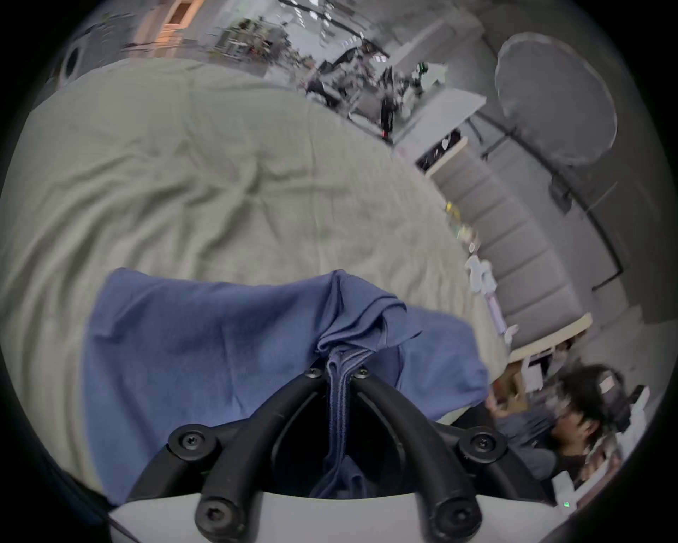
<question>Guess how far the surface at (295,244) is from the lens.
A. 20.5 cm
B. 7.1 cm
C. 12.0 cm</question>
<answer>A.</answer>
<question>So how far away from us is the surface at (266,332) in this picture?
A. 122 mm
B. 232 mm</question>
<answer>A.</answer>
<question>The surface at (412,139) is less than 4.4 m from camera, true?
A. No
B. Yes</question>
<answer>B.</answer>
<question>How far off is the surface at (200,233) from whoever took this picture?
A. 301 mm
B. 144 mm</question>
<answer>B.</answer>
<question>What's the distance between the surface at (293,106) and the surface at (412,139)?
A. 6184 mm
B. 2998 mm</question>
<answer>B.</answer>
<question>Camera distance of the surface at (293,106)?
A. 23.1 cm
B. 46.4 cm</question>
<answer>B.</answer>
